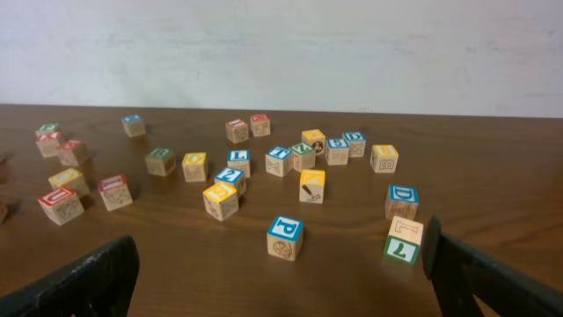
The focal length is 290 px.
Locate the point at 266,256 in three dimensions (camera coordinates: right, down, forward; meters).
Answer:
(-0.013, 0.102, 0.294)

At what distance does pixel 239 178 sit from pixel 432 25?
44.8 cm

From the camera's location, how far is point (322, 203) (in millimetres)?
364

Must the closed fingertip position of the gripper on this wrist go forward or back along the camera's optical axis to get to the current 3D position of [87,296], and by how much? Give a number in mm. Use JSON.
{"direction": "back", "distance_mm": 27}

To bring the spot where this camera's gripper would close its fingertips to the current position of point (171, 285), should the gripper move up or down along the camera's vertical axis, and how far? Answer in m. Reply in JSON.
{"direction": "down", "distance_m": 0.086}

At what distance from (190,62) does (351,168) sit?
0.393 metres

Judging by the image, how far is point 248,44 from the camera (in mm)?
558

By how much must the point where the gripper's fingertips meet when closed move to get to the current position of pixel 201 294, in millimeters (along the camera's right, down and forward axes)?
(-70, 90, 164)

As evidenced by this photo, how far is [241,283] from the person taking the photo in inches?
10.59

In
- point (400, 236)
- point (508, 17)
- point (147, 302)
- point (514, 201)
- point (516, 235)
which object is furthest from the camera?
point (508, 17)

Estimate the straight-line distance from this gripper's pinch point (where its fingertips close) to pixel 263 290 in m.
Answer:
0.190

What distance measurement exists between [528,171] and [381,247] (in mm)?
300

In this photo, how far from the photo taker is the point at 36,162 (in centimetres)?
45.6

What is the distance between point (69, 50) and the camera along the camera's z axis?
59.8cm

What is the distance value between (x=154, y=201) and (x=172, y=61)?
13.43 inches

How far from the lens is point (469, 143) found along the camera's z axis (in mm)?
495

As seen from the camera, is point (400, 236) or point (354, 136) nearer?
point (400, 236)

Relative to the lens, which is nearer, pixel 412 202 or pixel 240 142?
pixel 412 202

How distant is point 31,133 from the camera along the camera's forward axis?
54.7 centimetres

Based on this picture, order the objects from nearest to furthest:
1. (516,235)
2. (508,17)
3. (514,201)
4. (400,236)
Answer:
(400,236)
(516,235)
(514,201)
(508,17)

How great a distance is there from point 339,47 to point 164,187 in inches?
15.86

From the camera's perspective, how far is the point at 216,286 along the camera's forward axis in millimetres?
266

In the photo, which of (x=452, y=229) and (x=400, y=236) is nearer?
(x=400, y=236)

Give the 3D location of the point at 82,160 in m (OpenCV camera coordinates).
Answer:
(-0.311, 0.005, 0.448)

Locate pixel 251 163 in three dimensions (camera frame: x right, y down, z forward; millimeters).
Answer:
(-43, 9, 447)

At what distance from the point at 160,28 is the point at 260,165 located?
35.5 centimetres

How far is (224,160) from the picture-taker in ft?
1.484
